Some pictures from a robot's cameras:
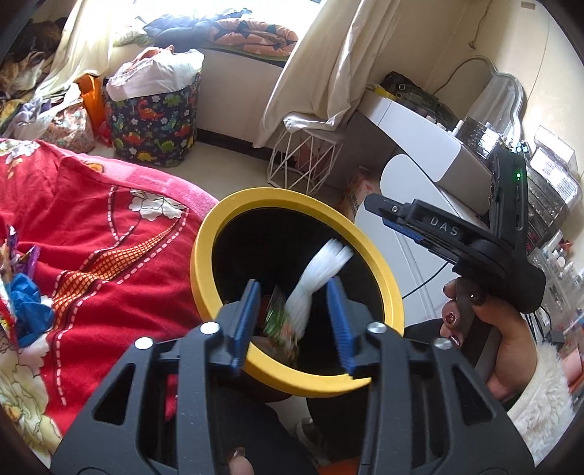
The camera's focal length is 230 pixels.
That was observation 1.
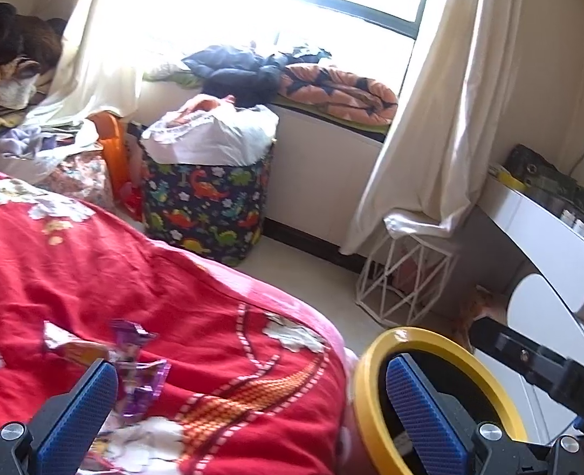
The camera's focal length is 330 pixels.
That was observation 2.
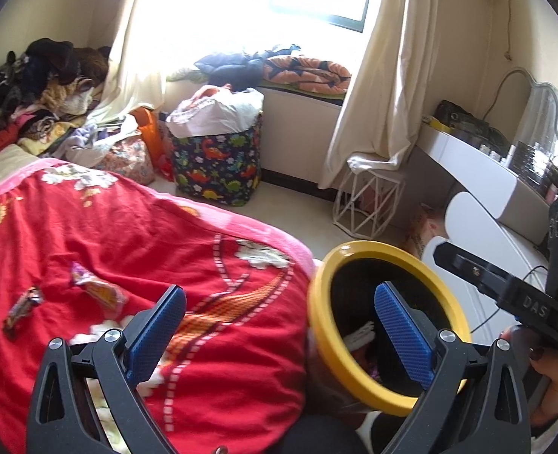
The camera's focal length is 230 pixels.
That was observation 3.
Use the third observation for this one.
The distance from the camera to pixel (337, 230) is 1304 mm.
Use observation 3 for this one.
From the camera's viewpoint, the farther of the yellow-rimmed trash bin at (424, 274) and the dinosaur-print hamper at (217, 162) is the dinosaur-print hamper.
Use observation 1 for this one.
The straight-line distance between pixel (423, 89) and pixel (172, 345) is 1669 mm.
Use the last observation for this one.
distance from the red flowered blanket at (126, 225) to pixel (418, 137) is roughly 1353 mm
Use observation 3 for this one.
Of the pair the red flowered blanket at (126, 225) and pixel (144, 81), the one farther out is pixel (144, 81).
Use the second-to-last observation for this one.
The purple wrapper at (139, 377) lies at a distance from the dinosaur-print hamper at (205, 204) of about 991 mm.
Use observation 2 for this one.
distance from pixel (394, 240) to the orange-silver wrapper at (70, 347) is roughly 1165 mm
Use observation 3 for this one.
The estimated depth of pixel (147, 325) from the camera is 75 mm.
